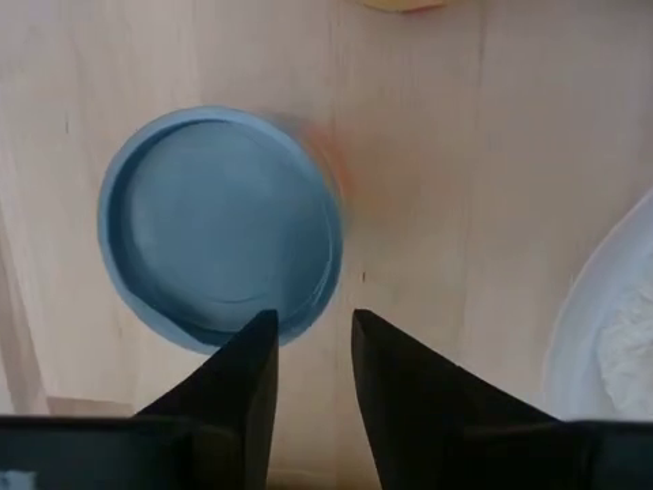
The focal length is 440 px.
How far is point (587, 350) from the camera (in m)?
0.157
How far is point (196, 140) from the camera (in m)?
0.113
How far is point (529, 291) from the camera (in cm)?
15.5
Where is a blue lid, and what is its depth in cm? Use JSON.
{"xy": [221, 238], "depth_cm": 12.0}
